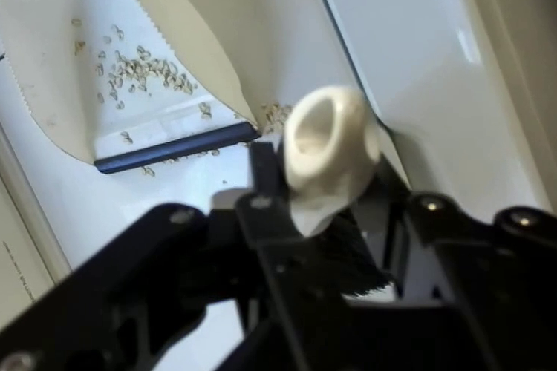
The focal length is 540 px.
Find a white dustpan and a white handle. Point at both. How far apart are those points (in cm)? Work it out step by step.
White dustpan: at (85, 2), depth ≈ 48.4 cm
White handle: at (330, 139), depth ≈ 14.8 cm
Gap in the image plane ≈ 18.3 cm
Depth gap = 48.4 − 14.8 = 33.6 cm
Straight-line distance = √(gap in the image plane² + depth gap²) = √(18.3² + 33.6²) = 38.3 cm
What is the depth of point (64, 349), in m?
0.083
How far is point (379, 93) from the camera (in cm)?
35.4
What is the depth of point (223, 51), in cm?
40.4
